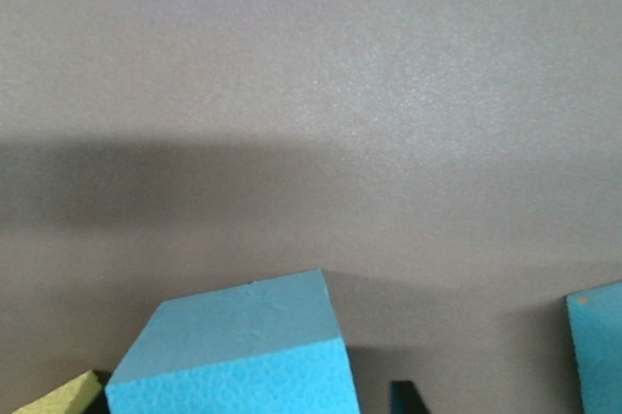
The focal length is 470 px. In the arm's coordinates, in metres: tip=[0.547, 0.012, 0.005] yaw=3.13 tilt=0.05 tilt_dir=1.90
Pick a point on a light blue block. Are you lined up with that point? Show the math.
Light blue block: at (234, 399)
Spot straight below the gripper: (261, 391)
Gap right in the image ≈ -0.003 m
Gap up in the image ≈ 0.027 m
Image right, in the arm's axes = (cos(yaw), sin(yaw)) = (cos(3.13), sin(3.13)) = (-1.000, 0.012)
Image up, in the arm's axes = (-sin(yaw), cos(yaw)) = (-0.012, -1.000)
Move = gap right · image right + gap up · image up = -0.003 · (-1.000, 0.012) + 0.027 · (-0.012, -1.000) = (0.003, -0.027) m
Goal = tip + move = (0.547, 0.012) + (0.003, -0.027) = (0.550, -0.015) m
Distance to move = √(0.003² + (-0.027)²) = 0.027 m
Lined up (within 0.02 m)? 0.027 ≥ 0.02, so no
